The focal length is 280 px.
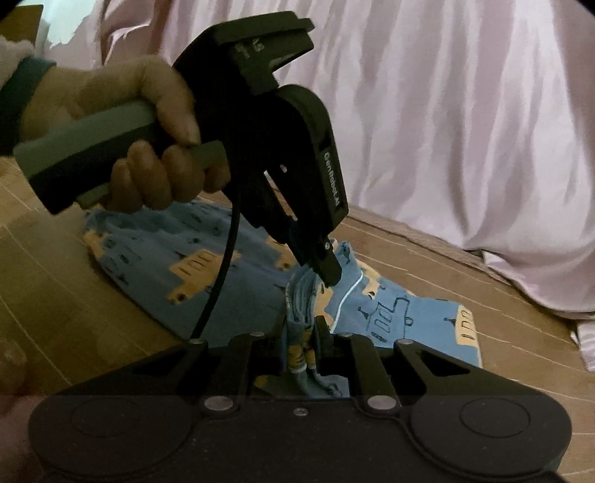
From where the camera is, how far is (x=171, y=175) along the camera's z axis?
0.132m

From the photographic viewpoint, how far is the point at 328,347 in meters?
0.096

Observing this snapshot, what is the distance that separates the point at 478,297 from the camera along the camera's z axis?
1.149ft

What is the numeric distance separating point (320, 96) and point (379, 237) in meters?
0.254

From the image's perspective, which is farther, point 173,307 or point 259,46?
point 173,307

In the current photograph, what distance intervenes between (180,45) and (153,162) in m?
0.490

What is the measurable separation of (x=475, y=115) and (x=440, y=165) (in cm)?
10.9

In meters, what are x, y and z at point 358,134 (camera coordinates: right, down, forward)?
(0.088, -0.204, 0.425)

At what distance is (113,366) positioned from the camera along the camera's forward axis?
148 millimetres

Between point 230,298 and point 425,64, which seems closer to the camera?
point 230,298

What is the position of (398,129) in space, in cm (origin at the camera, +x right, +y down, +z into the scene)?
(15.1, -20.8, 40.1)

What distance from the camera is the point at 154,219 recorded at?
29.0 cm

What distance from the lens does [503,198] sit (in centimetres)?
37.4

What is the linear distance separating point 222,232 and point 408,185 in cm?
32.2

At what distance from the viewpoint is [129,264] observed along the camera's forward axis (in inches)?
8.93

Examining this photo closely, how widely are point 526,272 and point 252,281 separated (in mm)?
466

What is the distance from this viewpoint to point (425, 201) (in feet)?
1.484

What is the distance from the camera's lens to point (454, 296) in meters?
0.341

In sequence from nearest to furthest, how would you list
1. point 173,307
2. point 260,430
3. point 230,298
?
point 260,430 < point 173,307 < point 230,298

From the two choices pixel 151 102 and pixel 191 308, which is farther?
pixel 191 308

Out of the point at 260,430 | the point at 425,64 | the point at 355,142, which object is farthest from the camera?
the point at 355,142

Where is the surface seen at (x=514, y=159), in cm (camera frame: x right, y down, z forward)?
(34.0, -15.9, 33.9)

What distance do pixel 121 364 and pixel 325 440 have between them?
0.574 ft
